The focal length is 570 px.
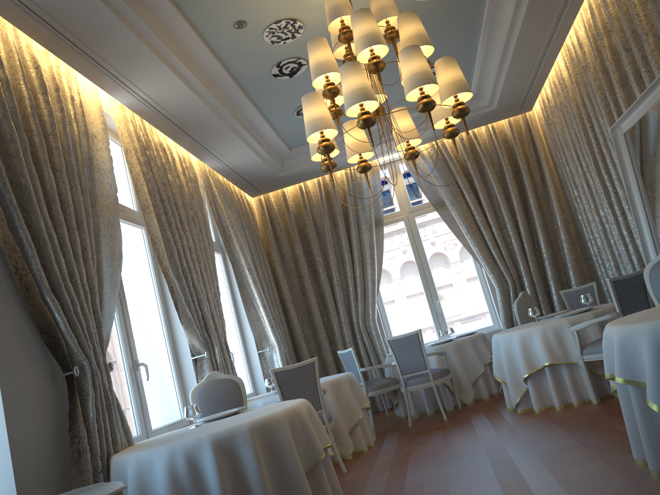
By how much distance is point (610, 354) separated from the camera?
352cm

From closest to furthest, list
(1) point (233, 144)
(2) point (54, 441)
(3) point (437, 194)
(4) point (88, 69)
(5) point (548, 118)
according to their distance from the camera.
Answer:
(2) point (54, 441)
(4) point (88, 69)
(1) point (233, 144)
(5) point (548, 118)
(3) point (437, 194)

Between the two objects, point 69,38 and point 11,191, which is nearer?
point 11,191

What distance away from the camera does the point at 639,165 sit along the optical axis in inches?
227

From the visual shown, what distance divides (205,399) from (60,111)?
280 cm

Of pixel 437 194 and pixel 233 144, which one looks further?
pixel 437 194

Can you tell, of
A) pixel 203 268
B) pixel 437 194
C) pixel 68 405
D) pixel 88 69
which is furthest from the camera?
pixel 437 194

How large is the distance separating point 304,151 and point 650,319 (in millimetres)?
6607

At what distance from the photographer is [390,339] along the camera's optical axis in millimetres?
7073

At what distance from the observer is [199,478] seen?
3.48m

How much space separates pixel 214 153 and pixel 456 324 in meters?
10.2

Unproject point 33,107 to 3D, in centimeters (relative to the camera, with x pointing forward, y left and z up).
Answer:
(434, 225, 106)

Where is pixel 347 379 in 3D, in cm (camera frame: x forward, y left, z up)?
(644, -19, -149)

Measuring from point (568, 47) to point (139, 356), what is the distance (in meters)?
6.49

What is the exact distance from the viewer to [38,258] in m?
3.81

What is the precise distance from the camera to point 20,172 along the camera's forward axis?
3.93 meters

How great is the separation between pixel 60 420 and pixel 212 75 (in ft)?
12.5

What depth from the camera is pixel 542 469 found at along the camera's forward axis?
3843mm

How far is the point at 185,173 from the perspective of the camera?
732 centimetres

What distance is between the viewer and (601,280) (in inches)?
342

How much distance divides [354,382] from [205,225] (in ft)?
9.01

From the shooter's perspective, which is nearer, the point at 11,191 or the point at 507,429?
the point at 11,191

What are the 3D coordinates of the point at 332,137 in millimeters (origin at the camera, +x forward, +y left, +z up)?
(4668, -18, 898)
